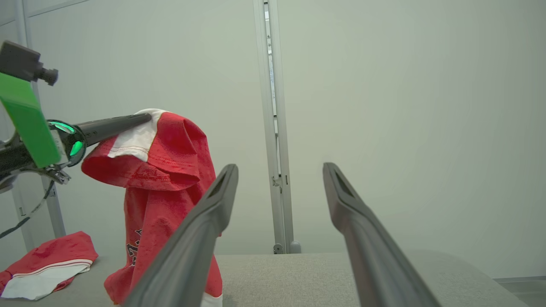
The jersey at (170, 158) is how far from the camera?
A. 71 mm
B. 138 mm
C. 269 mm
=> C
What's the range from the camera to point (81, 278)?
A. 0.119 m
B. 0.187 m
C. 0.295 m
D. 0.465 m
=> D
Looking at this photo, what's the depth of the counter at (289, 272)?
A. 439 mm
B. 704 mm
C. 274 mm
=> A
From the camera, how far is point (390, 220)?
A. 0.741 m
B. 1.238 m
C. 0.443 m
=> A
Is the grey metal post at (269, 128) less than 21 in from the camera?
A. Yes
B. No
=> B
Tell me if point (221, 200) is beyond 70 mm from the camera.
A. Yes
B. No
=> A
